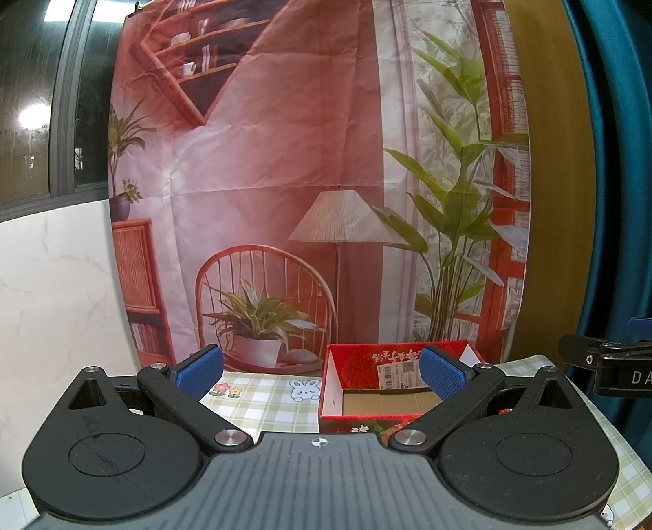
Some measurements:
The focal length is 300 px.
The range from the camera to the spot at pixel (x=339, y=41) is fifty-eight centimetres.
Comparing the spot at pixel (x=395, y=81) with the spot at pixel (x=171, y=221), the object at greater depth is the spot at pixel (x=171, y=221).
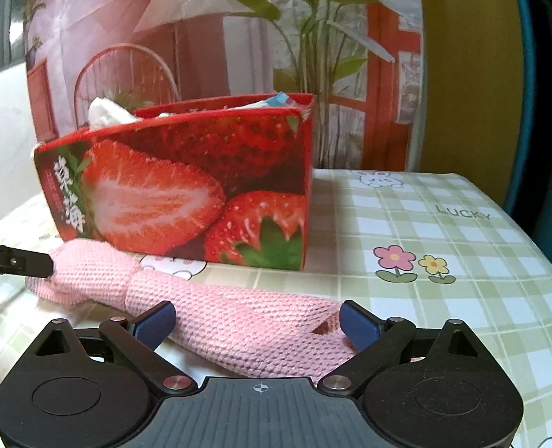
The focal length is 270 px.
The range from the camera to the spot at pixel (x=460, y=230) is twenty-seven centimetres.
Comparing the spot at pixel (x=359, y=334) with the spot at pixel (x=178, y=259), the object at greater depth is the spot at pixel (x=178, y=259).
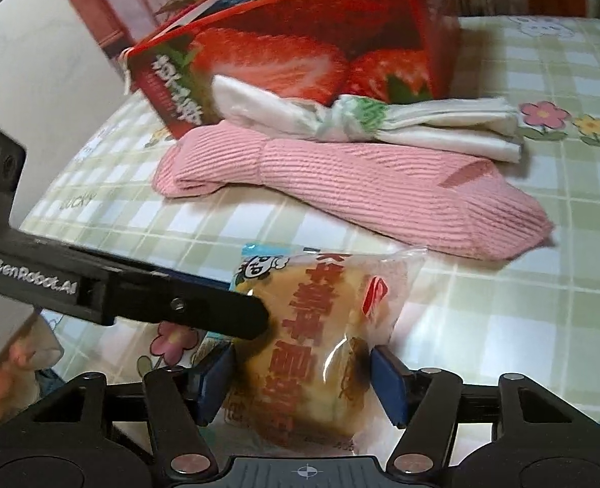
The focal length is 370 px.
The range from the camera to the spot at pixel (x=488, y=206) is nineteen centimetres.
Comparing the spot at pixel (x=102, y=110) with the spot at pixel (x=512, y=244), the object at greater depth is the spot at pixel (x=102, y=110).
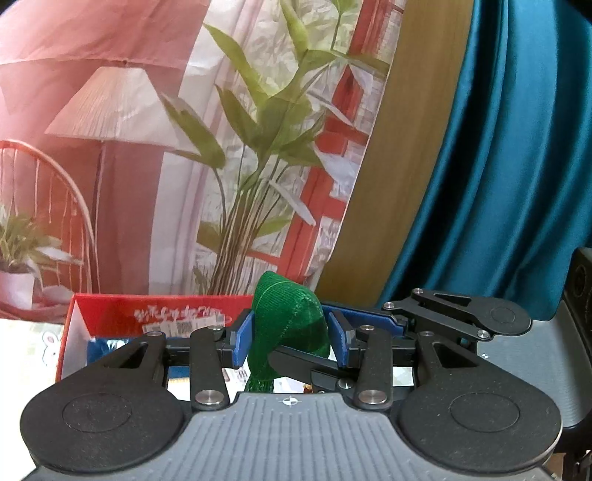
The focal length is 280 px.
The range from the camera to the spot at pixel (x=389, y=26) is forty-two centimetres.
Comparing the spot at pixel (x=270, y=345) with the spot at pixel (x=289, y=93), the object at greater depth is the spot at pixel (x=289, y=93).
